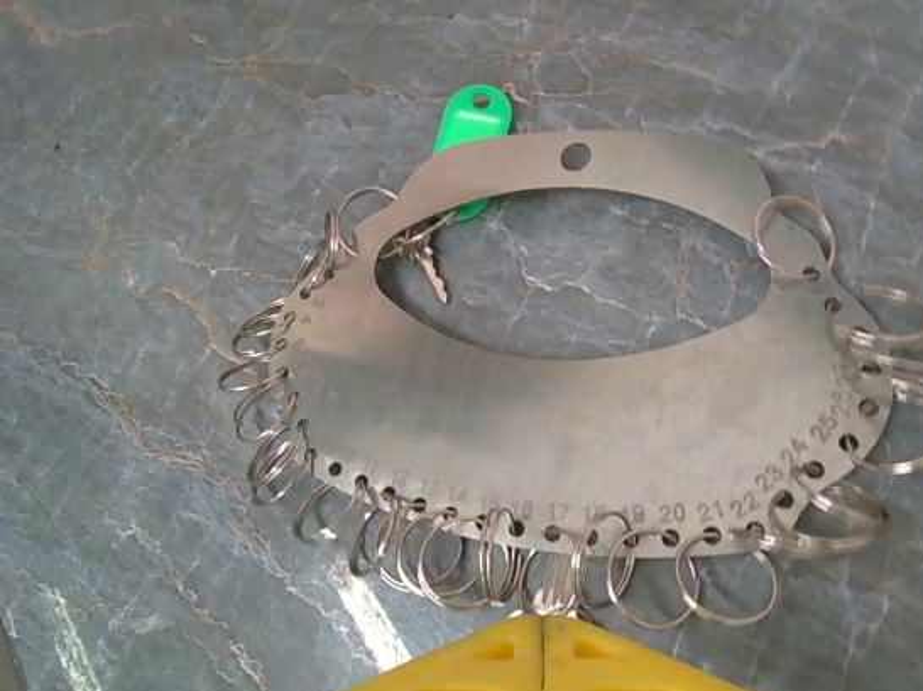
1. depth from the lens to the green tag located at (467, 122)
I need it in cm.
21.3 cm
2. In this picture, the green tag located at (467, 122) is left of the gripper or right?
left
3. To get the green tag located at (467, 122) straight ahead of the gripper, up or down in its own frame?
up
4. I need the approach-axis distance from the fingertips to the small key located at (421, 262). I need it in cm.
13.6 cm
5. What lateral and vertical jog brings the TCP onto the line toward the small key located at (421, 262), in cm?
left 4.0 cm, up 2.1 cm
